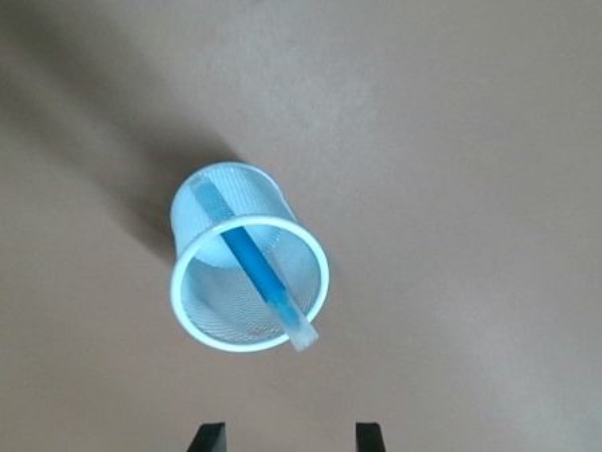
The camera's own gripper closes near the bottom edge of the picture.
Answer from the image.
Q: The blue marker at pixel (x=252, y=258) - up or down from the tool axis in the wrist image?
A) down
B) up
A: B) up
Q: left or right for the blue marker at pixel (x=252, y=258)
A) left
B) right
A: A) left
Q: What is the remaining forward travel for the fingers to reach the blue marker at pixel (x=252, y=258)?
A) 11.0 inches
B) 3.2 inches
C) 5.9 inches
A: C) 5.9 inches
